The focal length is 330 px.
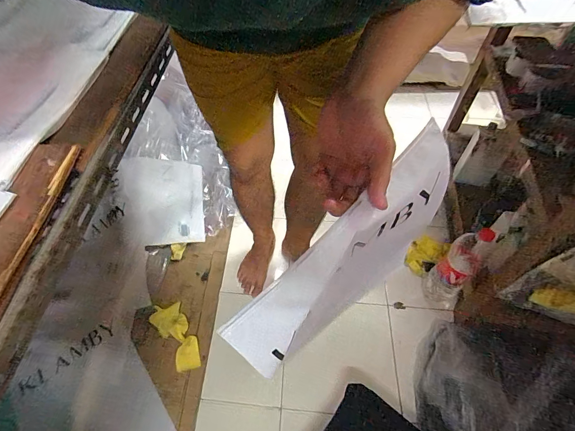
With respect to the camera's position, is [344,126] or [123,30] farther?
[123,30]

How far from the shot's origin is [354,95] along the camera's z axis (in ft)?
1.063

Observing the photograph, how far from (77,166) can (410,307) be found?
0.927 meters

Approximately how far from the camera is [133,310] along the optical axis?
0.922 meters

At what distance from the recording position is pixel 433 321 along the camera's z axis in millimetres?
951

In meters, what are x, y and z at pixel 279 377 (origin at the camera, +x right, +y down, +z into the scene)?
(-0.024, 0.432, 0.888)

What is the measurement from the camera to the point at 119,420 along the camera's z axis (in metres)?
0.780

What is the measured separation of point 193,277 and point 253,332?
77.6 cm

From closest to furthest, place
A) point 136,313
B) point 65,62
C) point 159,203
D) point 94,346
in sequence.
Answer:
point 65,62 < point 94,346 < point 136,313 < point 159,203

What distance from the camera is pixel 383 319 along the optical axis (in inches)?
39.28

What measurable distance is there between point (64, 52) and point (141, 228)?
1.950ft

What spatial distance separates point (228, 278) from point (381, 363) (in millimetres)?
494

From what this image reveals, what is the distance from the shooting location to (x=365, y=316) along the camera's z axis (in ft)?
3.301

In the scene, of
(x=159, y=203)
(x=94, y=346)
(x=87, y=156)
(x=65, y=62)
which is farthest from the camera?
(x=159, y=203)

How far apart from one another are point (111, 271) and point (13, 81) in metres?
0.597

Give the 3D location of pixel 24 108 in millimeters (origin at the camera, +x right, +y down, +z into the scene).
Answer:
(-373, -151, 437)

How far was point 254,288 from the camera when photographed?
1019 mm

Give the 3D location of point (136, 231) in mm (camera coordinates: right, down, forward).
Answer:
(-484, 51, 1013)

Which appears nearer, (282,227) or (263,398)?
(263,398)

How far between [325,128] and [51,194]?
1.024 ft

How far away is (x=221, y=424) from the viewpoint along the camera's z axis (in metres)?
0.820

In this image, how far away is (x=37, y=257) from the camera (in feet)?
1.087

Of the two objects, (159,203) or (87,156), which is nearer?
(87,156)
